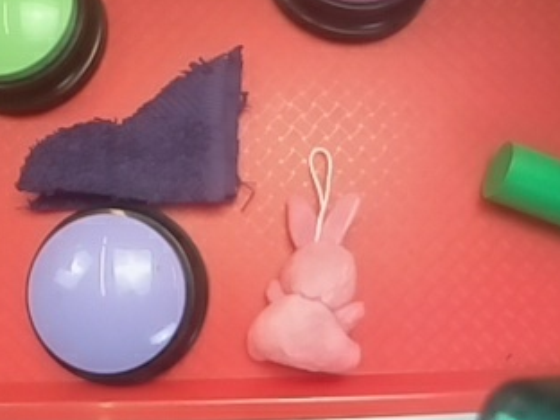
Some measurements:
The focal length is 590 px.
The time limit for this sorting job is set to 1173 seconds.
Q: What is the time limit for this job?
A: The time limit for this job is 1173 seconds.
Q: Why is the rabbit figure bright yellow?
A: It isn't yellow; it's pink.
Q: Find out if the button at <4, 11> is farther than 0.6m from the camera
Write 1 for yes and 0 for no.
A: 0
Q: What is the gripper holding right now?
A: Nothing that can be seen.
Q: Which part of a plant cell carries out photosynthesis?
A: The chloroplast.
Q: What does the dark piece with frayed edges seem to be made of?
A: Fabric, perhaps towel cloth.
